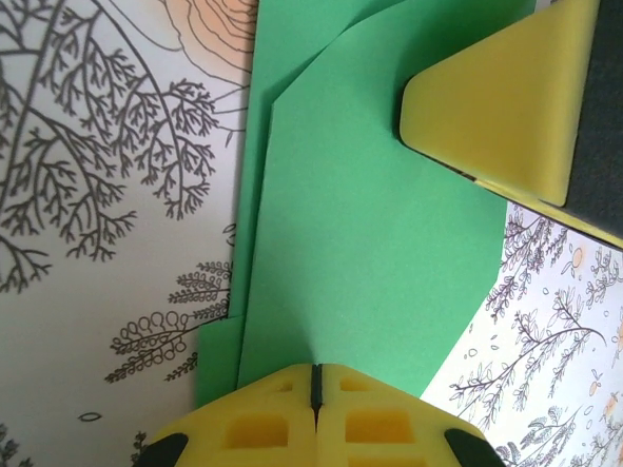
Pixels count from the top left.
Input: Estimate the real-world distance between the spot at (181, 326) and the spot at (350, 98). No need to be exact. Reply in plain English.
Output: Just about 56mm.
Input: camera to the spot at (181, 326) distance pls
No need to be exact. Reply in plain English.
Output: Looks like 75mm.
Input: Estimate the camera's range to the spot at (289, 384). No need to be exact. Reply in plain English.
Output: About 81mm from the camera.
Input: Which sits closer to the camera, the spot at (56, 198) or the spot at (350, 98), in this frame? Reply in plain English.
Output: That would be the spot at (56, 198).
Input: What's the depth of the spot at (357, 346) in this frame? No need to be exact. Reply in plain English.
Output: Close to 101mm.
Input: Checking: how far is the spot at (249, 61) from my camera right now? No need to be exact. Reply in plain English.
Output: Looks like 75mm.
